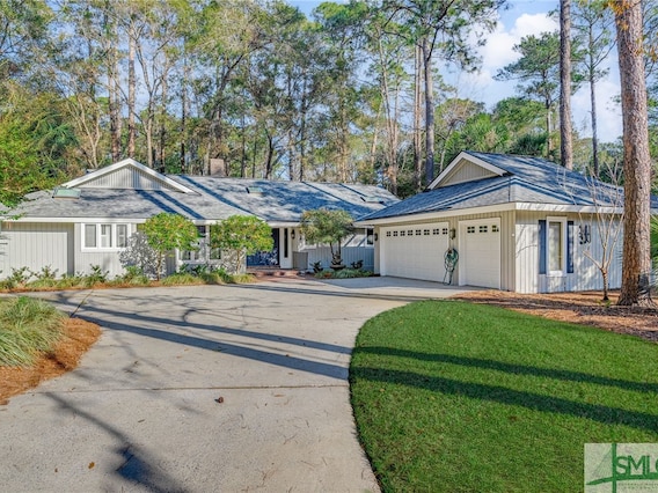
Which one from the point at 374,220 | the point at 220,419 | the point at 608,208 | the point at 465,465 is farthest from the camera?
the point at 374,220

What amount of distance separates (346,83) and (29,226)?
71.3ft

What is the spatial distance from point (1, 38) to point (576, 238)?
89.7 feet

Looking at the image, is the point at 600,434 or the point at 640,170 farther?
the point at 640,170

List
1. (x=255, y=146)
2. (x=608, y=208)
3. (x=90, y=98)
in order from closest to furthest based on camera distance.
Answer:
(x=608, y=208), (x=90, y=98), (x=255, y=146)

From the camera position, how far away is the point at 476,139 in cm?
2139

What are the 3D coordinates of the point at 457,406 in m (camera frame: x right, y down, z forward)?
(1.12, 1.41, 3.71)

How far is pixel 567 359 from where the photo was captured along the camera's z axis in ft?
16.2

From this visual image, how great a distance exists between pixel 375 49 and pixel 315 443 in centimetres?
2946

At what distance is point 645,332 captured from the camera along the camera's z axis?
6048 millimetres

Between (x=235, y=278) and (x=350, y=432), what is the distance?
12594 mm

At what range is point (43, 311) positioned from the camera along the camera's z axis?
644 cm

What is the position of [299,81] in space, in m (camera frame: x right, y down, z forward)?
(-2.03, -11.36, 29.25)

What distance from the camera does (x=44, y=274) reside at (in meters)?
14.5

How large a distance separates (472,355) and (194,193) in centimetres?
1633

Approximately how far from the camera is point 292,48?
26975 millimetres

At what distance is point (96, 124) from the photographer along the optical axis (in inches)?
1038

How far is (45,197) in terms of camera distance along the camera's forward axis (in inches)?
630

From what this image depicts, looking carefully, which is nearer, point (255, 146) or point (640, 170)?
point (640, 170)

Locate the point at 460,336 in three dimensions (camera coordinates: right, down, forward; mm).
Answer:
(1886, 1287, 6070)

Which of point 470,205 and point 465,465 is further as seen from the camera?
point 470,205

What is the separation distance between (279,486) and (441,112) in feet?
104

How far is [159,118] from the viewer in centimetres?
2821
